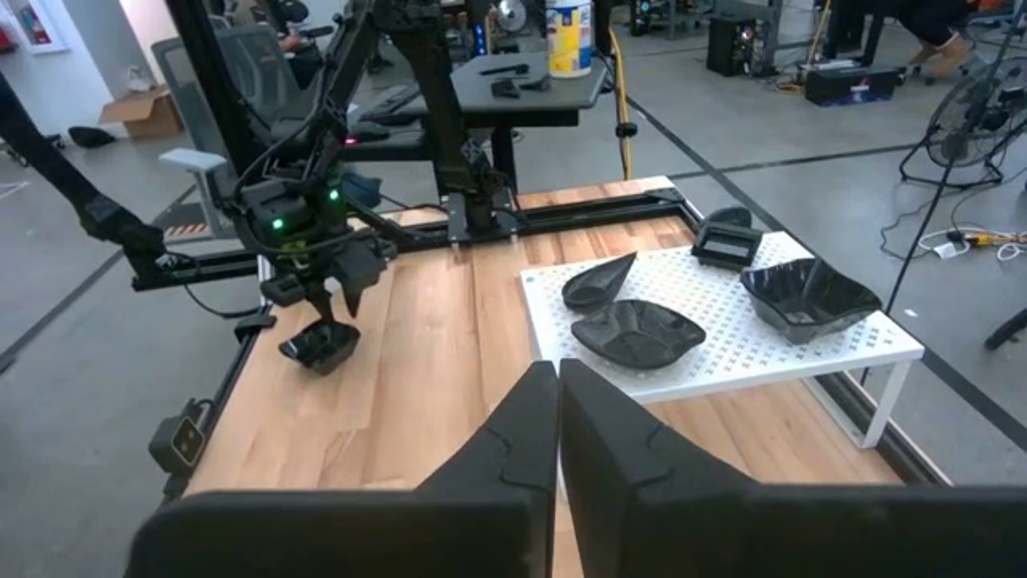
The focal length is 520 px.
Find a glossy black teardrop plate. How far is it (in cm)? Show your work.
Location: (636, 334)
Endpoints: (588, 317), (687, 350)
Size in the image = sqrt((687 - 588)^2 + (350 - 317)^2) = 104 px
Actual size: about 8.8 cm
Depth = focal length * actual size / size in the image = 520 * 8.8 / 104 = 44.0 cm
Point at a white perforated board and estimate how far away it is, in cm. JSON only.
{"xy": [746, 355], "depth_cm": 45.0}
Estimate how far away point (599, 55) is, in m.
1.410
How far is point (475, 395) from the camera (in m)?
0.627
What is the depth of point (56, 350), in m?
2.205
